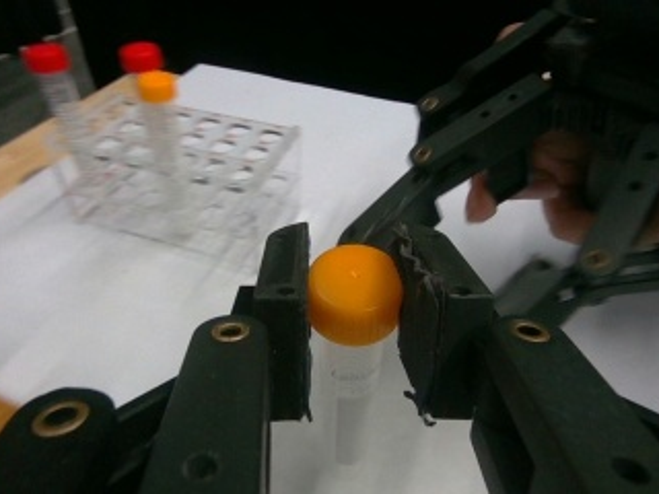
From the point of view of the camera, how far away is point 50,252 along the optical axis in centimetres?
31.0

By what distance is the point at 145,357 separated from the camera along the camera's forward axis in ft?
0.84

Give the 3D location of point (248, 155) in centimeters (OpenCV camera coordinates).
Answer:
(-5.4, -6.0, 29.2)

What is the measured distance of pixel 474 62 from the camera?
16.5cm

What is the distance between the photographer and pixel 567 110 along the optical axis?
15.3cm

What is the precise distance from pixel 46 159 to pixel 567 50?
453 millimetres

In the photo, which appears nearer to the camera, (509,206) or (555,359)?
(555,359)

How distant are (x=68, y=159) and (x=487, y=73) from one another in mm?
376

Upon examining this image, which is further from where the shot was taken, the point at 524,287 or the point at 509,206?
the point at 509,206

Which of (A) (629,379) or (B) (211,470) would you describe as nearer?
(B) (211,470)

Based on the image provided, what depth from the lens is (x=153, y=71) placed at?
10.40 inches

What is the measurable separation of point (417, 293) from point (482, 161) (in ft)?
0.30

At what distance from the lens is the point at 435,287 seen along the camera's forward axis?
7.7 cm

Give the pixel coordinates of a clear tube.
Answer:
(353, 406)

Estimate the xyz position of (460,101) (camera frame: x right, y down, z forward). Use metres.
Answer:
(0.047, -0.053, 0.165)

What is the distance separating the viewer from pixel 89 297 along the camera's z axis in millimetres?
283

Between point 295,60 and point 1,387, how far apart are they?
1.04m

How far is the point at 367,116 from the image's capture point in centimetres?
48.1
